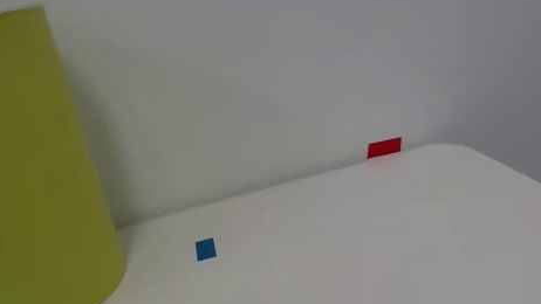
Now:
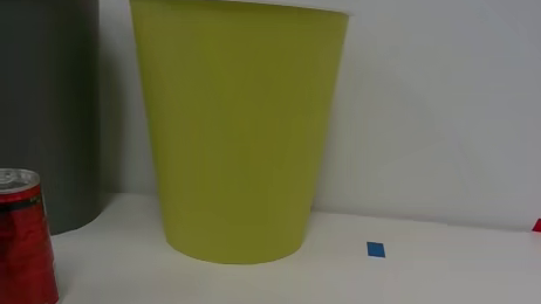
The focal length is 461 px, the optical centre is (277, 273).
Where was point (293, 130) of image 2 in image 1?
[27, 169]
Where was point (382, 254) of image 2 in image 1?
[213, 252]
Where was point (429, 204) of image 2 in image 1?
[253, 170]
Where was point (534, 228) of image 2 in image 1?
[368, 155]
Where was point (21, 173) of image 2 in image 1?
out of view
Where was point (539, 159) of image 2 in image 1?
[343, 86]
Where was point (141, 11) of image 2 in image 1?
out of view
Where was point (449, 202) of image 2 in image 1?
[273, 161]
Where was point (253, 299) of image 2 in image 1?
out of view
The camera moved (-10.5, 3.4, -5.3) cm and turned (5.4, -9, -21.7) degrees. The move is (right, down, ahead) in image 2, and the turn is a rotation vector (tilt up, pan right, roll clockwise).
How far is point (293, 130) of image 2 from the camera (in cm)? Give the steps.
Same point in image 1: (27, 169)
Lens distortion: small
With the camera's turn undone = (27, 169) rotated by (-5.4, 9, 21.7) degrees = (159, 153)
Disparity in x = 159 − 293 = -134 px
Pixels from centre = 159 − 277 = -118 px
Depth = (focal length × move right − pixels from centre × move ahead) / disparity = (461 × (-10.5) − (-118) × (-5.3)) / (-134) = (-4840.5 − 625.4) / (-134) = -5465.9 / (-134) = 40.8 cm
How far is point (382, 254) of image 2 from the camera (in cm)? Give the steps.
Same point in image 1: (213, 252)
Lens distortion: small
With the camera's turn undone = (213, 252) rotated by (-5.4, 9, 21.7) degrees = (288, 286)
Disparity in x = 288 − 382 = -94 px
Pixels from centre = 288 − 277 = 11 px
Depth = (focal length × move right − pixels from centre × move ahead) / disparity = (461 × (-10.5) − 11 × (-5.3)) / (-94) = (-4840.5 − (-58.3)) / (-94) = -4782.2 / (-94) = 50.9 cm
